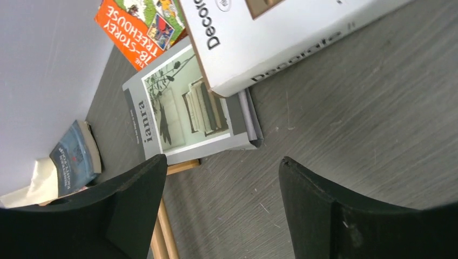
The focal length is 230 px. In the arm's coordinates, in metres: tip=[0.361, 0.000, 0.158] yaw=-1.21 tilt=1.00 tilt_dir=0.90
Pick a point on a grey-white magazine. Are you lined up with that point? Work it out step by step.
Grey-white magazine: pixel (191, 124)
Going straight down, the gripper lands at: (303, 141)
Gap right in the picture ≈ -0.142 m
Gap up in the picture ≈ 0.018 m
Picture right, in the arm's axes = (cos(yaw), sin(yaw)) = (cos(-1.21), sin(-1.21)) = (0.353, -0.936)
Picture up, in the arm's axes = (-sin(yaw), cos(yaw)) = (0.936, 0.353)
Move = gap right · picture right + gap up · picture up = -0.142 · (0.353, -0.936) + 0.018 · (0.936, 0.353) = (-0.033, 0.139) m
Target = tip + move = (0.361, 0.000) + (-0.033, 0.139) = (0.328, 0.139) m
Length of the move = √((-0.033)² + 0.139²) = 0.143 m
Lined up (within 0.02 m)? 0.143 ≥ 0.02, so no
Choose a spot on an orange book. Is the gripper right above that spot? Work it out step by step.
Orange book: pixel (142, 24)
Going straight down, the gripper lands at: (303, 141)
Gap right in the picture ≈ -0.231 m
Gap up in the picture ≈ 0.169 m
Picture right, in the arm's axes = (cos(yaw), sin(yaw)) = (cos(-1.21), sin(-1.21)) = (0.353, -0.936)
Picture up, in the arm's axes = (-sin(yaw), cos(yaw)) = (0.936, 0.353)
Move = gap right · picture right + gap up · picture up = -0.231 · (0.353, -0.936) + 0.169 · (0.936, 0.353) = (0.077, 0.276) m
Target = tip + move = (0.361, 0.000) + (0.077, 0.276) = (0.438, 0.276) m
Length of the move = √(0.077² + 0.276²) = 0.287 m
Lined up (within 0.02 m)? 0.287 ≥ 0.02, so no
